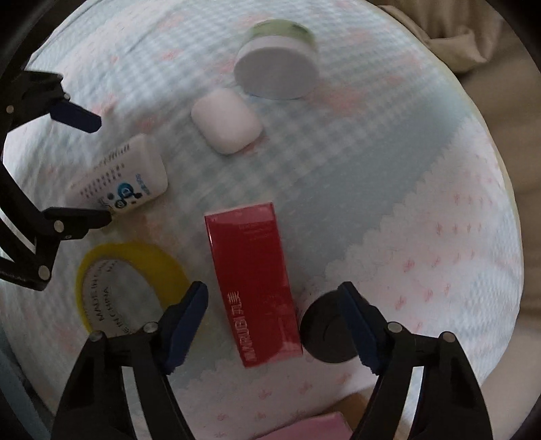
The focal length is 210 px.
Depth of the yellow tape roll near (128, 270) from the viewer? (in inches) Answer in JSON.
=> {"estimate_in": 5.4}
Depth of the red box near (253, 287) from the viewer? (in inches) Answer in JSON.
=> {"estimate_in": 4.3}
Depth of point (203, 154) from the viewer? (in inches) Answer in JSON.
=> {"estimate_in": 5.8}
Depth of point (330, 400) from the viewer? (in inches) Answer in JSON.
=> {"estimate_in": 5.9}
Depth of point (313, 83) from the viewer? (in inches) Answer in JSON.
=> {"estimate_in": 5.5}
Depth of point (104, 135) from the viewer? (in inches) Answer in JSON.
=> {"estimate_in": 5.4}
